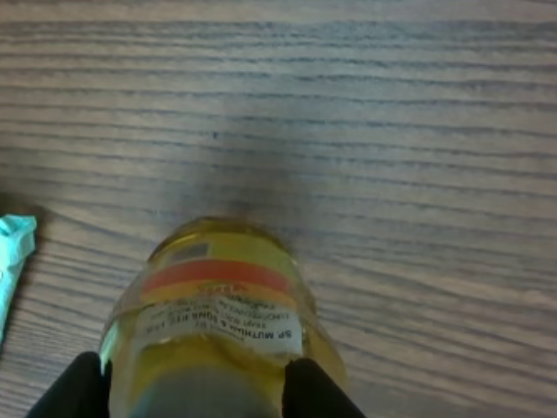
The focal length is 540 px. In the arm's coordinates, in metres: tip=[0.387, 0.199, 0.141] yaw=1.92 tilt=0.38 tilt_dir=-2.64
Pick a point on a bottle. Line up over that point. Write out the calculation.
Bottle: at (183, 369)
Spot straight below the gripper: (212, 384)
Error right in the image ~ -0.005 m
Error up in the image ~ 0.003 m
Image right, in the arm's axes = (cos(yaw), sin(yaw)) = (cos(1.92), sin(1.92)) = (-0.342, 0.940)
Image up, in the arm's axes = (-sin(yaw), cos(yaw)) = (-0.940, -0.342)
Move = error right * image right + error up * image up = -0.005 * (-0.342, 0.940) + 0.003 * (-0.940, -0.342) = (-0.001, -0.006) m
Target = tip + move = (0.387, 0.199) + (-0.001, -0.006) = (0.386, 0.193) m
Length of the move = sqrt((-0.001)**2 + (-0.006)**2) = 0.006 m
Lined up before moving (within 0.02 m)? 0.006 < 0.02, so yes
